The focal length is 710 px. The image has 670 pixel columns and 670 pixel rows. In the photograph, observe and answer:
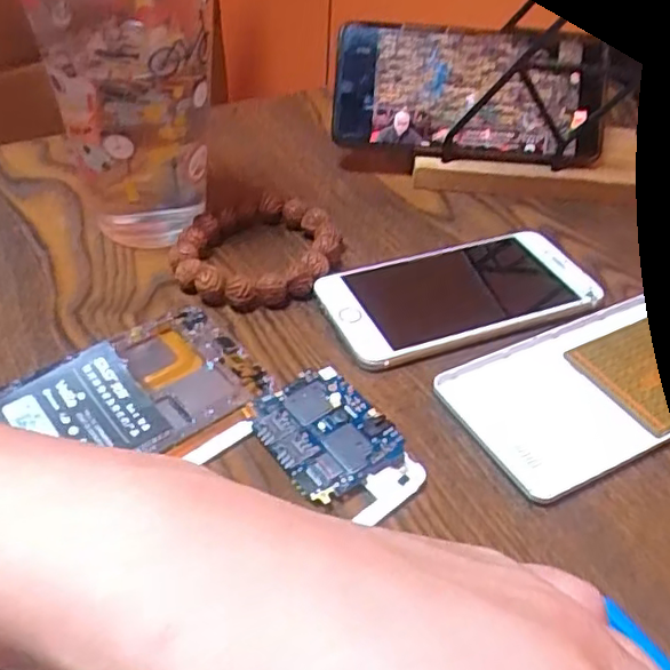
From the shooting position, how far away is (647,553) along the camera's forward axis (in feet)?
0.83

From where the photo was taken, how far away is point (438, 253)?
0.38 metres

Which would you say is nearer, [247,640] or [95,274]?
[247,640]

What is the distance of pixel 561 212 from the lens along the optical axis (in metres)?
0.44

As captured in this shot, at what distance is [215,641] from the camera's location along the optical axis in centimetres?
13.7

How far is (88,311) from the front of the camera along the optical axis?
1.097 ft

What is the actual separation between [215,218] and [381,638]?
277mm

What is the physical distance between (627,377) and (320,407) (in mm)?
137

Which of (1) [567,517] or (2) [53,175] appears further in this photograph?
(2) [53,175]

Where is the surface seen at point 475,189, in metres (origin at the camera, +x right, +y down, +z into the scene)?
(0.086, -0.090, 0.440)

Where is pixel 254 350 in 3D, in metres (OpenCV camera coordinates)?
(-0.036, 0.007, 0.319)

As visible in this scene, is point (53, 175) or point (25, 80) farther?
point (25, 80)

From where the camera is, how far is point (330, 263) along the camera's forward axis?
36.3 centimetres

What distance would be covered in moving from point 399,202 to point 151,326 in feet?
0.58

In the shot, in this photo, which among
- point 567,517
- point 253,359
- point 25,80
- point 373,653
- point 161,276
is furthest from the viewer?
point 25,80

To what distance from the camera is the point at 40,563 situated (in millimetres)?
146

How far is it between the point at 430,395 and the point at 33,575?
192 millimetres

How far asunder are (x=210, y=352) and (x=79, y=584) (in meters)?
0.17

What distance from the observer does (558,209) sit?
443 mm

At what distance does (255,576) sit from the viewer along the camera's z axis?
0.15 metres

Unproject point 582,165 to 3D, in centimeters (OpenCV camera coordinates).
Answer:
(15.1, -10.3, 43.4)

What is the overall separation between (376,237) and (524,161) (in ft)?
0.37

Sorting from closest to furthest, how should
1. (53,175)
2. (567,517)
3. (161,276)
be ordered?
(567,517), (161,276), (53,175)
